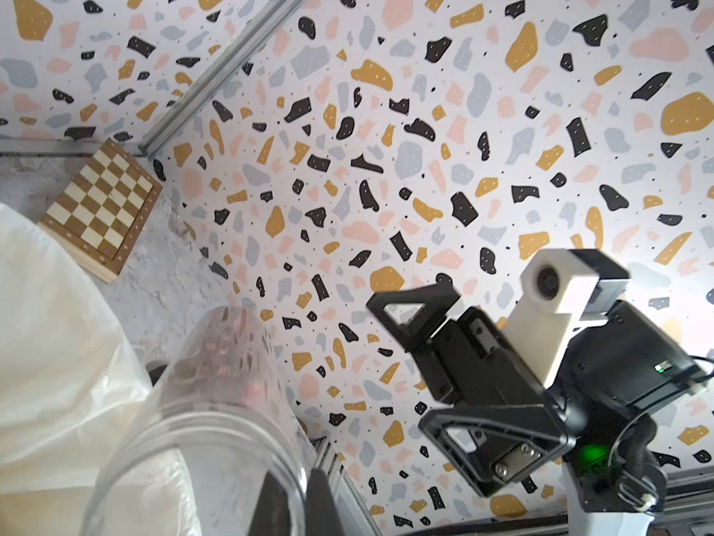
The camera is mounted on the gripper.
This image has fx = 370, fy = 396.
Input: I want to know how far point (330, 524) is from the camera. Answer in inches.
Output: Somewhere near 2.9 in.
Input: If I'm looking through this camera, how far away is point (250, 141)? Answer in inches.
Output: It's about 28.4 in away.
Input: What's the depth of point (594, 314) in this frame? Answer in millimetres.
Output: That's 253 mm.
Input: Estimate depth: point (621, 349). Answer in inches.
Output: It's about 11.6 in away.
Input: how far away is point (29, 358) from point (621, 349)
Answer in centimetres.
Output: About 38.9 cm.
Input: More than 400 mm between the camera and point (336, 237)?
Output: Yes
